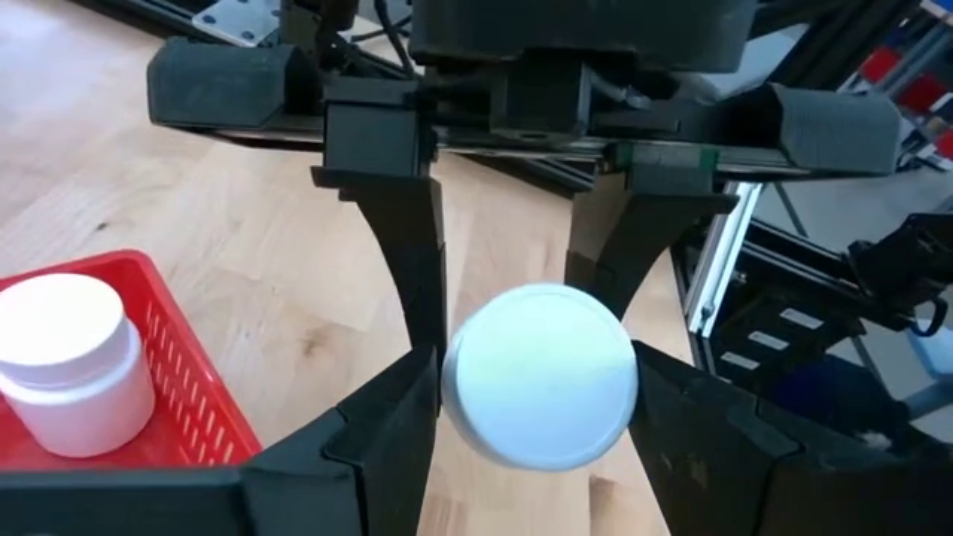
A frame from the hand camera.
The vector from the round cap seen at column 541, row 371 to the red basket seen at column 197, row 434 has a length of seventeen centimetres.
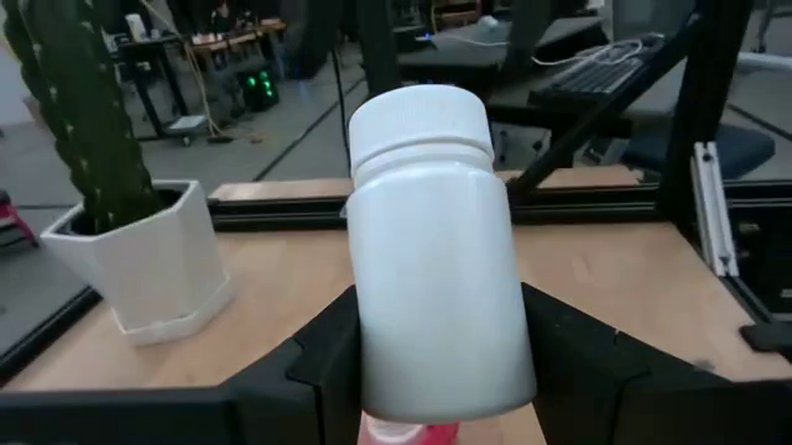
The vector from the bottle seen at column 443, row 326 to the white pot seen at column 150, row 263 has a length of forty centimetres.
